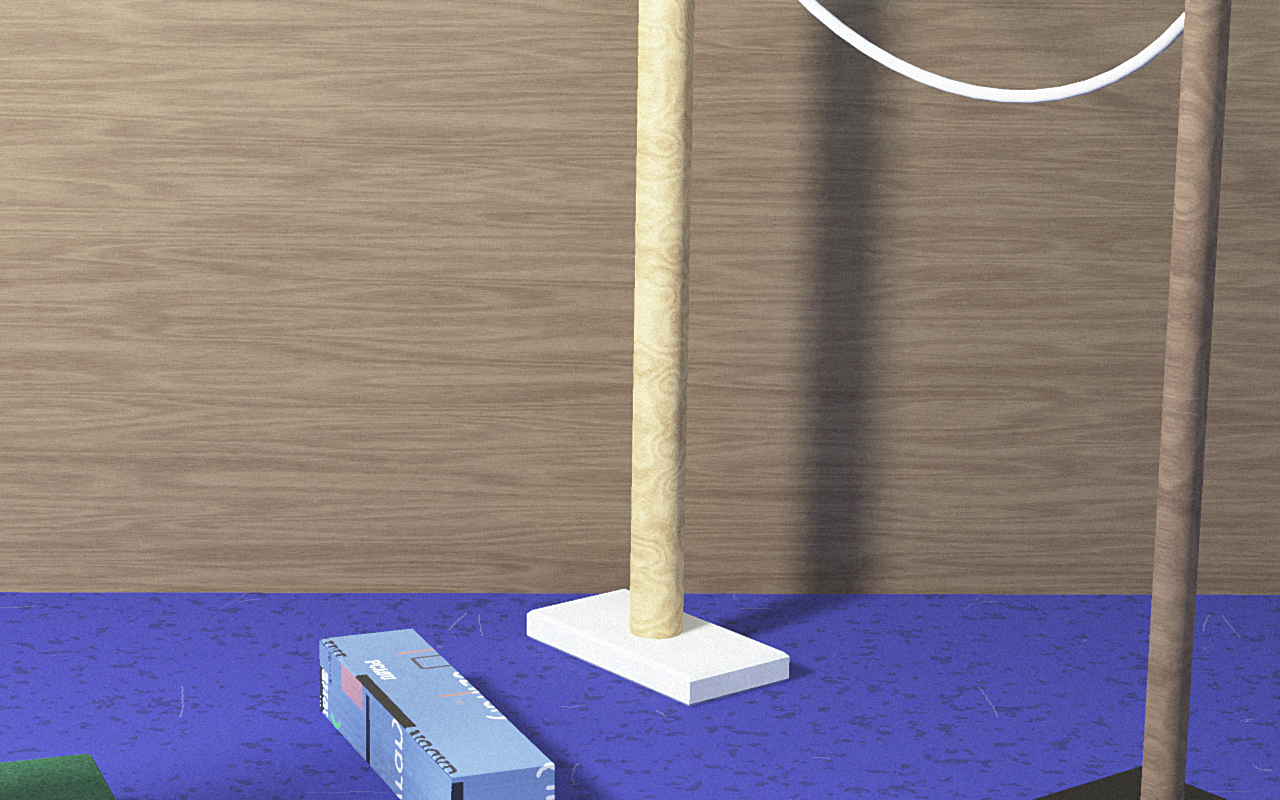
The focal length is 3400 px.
- Say which is more distant from the camera: the point at (998, 317) or the box @ (425, 722).
= point at (998, 317)
- The point at (774, 668) from the box @ (425, 722), distance, in metres?
= 0.22
- I need the actual distance from the point at (704, 674) to the point at (534, 546), not the on-screen one. Give it in metres.
= 0.18
- Judging from the image, how far is the point at (668, 397) from the point at (998, 317), in metres?
= 0.21
- Depth estimate for the point at (547, 647), please. Give it in metres.
= 1.68
- Compute the depth of the point at (774, 668) in camera coordinates. Give it in metres.
= 1.62
- Quick one: depth of the point at (704, 674), in metres?
= 1.60
- what is distance of the point at (408, 179) to the camera
Give it in metres.
= 1.70
